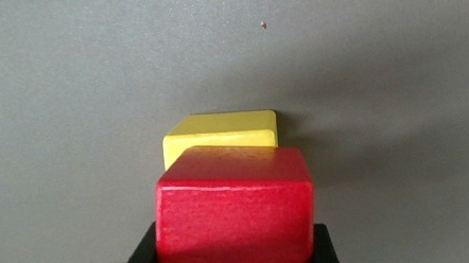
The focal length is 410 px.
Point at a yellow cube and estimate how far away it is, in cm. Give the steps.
Position in the image: (221, 130)
Endpoints: (162, 146), (276, 121)
Size in pixels = √((276 - 162)² + (146 - 121)²) = 117 px
Actual size ≈ 5.5 cm
Depth = focal length × actual size / size in pixels = 410 × 5.5 / 117 = 19.3 cm
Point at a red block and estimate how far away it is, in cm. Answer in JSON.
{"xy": [235, 233], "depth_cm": 13.2}
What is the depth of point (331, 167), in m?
0.228
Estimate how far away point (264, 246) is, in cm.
13.2
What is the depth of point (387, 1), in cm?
21.5
